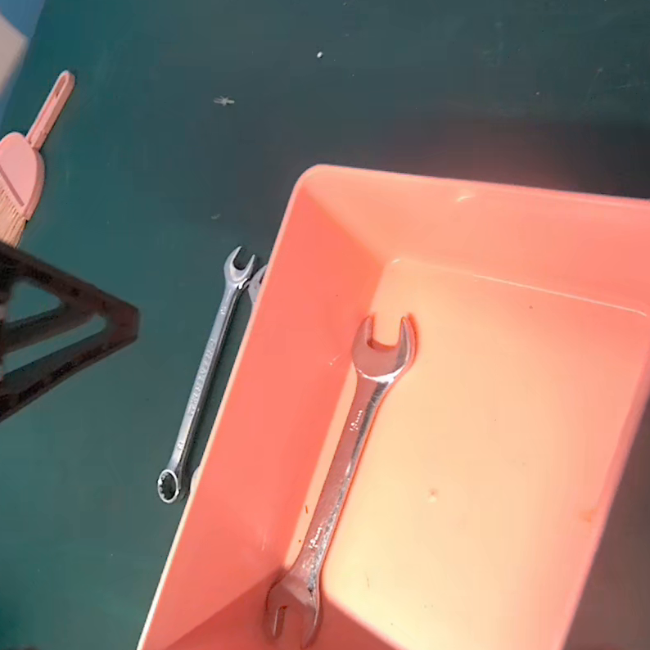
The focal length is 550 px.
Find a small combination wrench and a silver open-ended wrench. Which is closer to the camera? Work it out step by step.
Small combination wrench: pixel (380, 361), depth ≈ 29.7 cm
Silver open-ended wrench: pixel (172, 480), depth ≈ 37.4 cm
Comparison: 29.7 < 37.4
Answer: small combination wrench
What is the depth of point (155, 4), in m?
0.500
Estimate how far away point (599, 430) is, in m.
0.239
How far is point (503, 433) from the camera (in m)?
0.261
